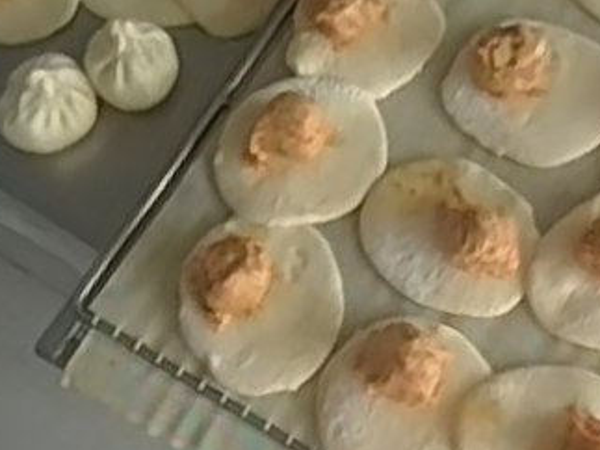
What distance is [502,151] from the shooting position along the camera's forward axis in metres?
0.65

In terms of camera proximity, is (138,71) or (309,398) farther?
(138,71)

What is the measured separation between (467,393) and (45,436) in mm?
1000

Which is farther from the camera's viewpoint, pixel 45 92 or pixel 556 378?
pixel 45 92

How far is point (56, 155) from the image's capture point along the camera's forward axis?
2.324ft

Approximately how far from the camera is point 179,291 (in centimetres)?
62.9

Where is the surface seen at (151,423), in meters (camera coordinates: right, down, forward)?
(-0.080, 0.107, 0.623)

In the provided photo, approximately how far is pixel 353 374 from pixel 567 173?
16.9 centimetres

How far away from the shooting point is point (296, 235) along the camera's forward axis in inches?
25.06

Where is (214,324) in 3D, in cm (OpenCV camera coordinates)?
(-4.6, 5.3, 61.8)

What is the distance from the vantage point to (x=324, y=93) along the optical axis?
0.66 m

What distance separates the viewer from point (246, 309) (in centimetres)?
60.9

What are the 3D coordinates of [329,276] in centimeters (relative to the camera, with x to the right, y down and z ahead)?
(1.6, 2.8, 63.0)

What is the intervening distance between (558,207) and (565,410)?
11.8cm

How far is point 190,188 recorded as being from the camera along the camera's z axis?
0.65 m

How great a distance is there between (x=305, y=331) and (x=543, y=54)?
8.21 inches

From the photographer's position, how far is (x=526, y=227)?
631mm

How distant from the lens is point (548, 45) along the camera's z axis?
66.7 cm

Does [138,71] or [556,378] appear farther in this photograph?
[138,71]

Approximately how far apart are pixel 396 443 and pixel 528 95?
0.21 meters
